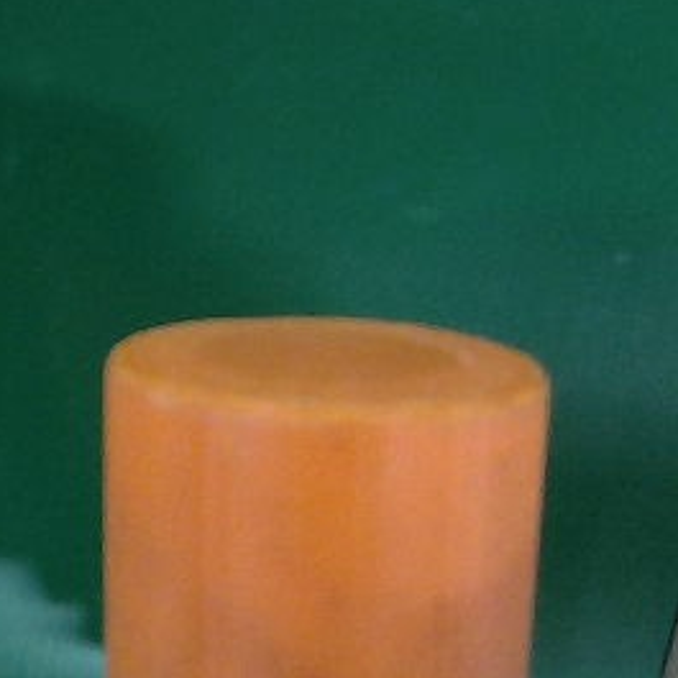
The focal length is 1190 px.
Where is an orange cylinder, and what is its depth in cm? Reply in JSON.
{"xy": [326, 482], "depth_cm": 10.8}
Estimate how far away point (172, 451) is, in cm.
11.4
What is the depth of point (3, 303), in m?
0.195
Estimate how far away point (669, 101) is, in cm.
20.0
